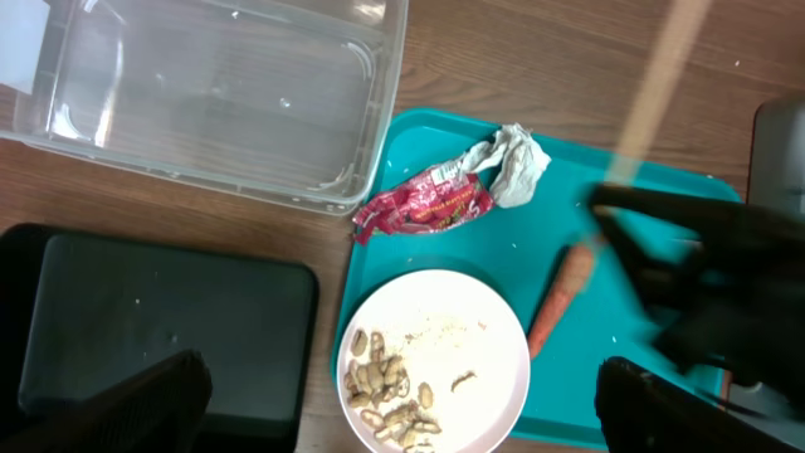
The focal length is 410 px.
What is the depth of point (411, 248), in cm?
41.0
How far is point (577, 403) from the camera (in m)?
0.430
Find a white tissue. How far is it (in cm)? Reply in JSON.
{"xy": [516, 149], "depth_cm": 36.8}
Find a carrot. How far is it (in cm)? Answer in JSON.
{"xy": [574, 272], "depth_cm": 40.4}
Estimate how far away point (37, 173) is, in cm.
37.6
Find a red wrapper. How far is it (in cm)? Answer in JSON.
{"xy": [443, 199], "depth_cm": 39.7}
